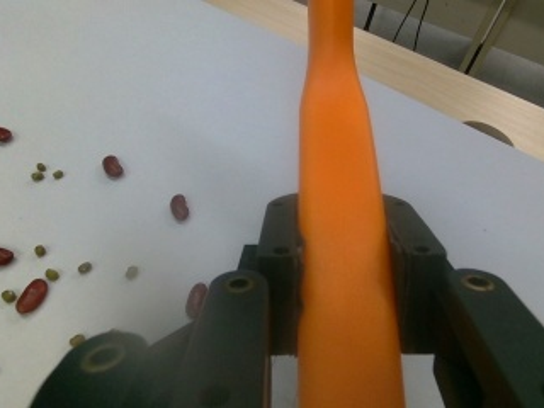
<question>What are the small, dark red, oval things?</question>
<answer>Beans</answer>
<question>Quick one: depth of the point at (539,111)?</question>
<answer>0.301 m.</answer>
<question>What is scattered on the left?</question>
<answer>Red and green beans</answer>
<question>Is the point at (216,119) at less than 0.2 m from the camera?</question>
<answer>no</answer>
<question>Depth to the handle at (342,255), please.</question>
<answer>Roughly 0.079 m.</answer>
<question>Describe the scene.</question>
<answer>A black gripper holds a smooth orange object above a white surface. Red beans and small green beans are scattered on the left side. A strip of light wood and some dark cables are visible at the top right.</answer>
